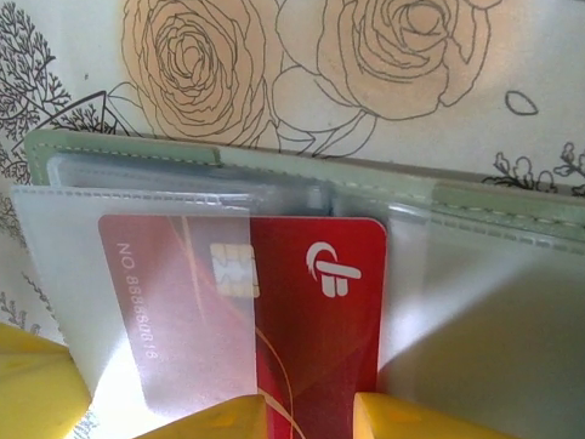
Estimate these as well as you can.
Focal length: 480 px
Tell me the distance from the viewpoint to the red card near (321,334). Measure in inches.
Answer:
3.5 inches.
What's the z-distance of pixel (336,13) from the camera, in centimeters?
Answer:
7.4 centimeters.
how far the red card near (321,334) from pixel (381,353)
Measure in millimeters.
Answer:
12 millimeters.
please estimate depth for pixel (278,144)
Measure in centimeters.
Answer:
8.9 centimeters.
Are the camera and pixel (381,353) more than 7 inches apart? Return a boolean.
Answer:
False
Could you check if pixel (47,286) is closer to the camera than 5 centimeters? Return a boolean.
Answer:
False
